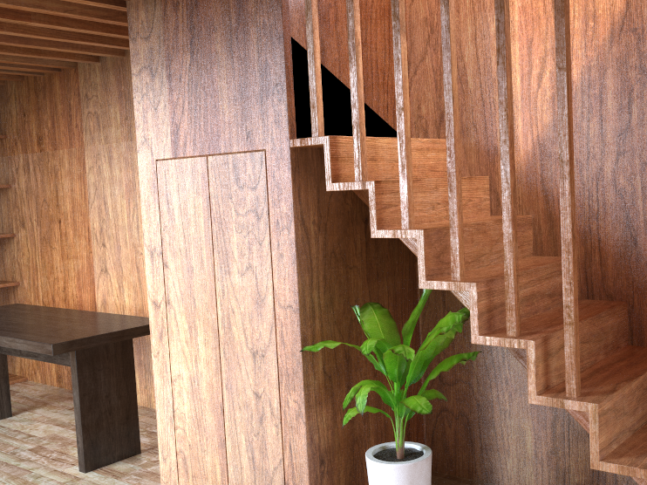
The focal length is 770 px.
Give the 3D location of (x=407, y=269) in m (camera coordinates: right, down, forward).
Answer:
(0.40, 0.13, 3.63)

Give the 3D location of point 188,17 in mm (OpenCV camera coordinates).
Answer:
(-573, -962, 3355)

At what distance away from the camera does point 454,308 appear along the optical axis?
3566mm

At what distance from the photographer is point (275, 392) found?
3206 millimetres

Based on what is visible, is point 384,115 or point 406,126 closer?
point 406,126

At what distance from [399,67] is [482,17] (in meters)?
0.86

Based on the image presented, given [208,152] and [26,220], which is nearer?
[208,152]

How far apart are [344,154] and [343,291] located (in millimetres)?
630

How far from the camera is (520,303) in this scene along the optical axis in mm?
2758

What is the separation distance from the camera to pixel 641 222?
2.95 metres

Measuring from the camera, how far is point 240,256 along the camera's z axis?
3274mm

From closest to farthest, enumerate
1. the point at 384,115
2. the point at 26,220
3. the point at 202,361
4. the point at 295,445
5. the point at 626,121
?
the point at 626,121 → the point at 295,445 → the point at 202,361 → the point at 384,115 → the point at 26,220

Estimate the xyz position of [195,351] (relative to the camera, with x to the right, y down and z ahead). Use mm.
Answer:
(-571, 492, 3525)

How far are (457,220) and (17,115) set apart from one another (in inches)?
176

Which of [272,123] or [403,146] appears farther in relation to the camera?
[272,123]

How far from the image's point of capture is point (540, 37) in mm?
3169

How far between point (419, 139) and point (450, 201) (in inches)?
31.2

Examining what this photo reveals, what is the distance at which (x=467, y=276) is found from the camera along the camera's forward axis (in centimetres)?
272

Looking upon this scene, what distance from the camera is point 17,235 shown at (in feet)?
20.2

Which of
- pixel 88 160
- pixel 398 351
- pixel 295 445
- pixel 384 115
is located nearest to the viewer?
pixel 398 351

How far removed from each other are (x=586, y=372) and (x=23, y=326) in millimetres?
3096

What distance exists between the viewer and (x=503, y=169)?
8.07 feet

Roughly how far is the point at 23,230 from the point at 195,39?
335 cm
